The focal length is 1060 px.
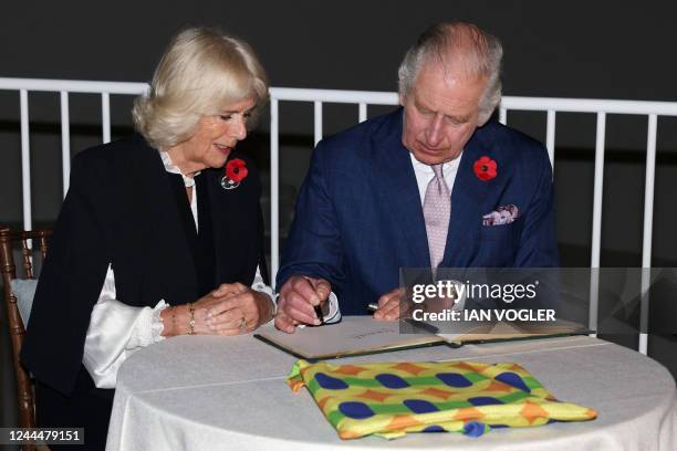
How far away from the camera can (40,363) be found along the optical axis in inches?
101

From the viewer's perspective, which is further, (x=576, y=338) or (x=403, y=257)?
(x=403, y=257)

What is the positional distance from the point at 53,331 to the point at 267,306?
520 mm

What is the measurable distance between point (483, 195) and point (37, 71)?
406 cm

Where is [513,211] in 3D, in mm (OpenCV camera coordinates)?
(455, -36, 2758)

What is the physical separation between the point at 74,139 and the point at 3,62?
58 centimetres

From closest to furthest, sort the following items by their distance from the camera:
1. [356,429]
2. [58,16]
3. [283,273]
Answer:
[356,429], [283,273], [58,16]

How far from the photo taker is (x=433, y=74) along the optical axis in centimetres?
254

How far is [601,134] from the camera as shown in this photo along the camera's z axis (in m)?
3.14

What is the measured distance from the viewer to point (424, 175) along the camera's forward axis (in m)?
2.78

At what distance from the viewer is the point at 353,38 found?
6.48 metres

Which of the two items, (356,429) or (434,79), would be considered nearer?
(356,429)

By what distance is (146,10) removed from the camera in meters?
6.16

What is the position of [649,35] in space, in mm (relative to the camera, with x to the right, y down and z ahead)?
(1946, -1186, 6648)

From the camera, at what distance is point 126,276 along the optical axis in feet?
8.65

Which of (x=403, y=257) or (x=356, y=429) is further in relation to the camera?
(x=403, y=257)

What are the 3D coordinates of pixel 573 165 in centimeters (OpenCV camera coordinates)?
(150, -38, 679)

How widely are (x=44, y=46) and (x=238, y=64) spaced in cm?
377

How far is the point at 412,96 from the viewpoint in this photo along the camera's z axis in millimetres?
2594

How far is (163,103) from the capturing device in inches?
104

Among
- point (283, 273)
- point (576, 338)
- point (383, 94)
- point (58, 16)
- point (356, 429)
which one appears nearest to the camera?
point (356, 429)

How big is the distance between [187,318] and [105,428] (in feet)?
1.21

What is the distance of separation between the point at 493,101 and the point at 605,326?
45.7 inches
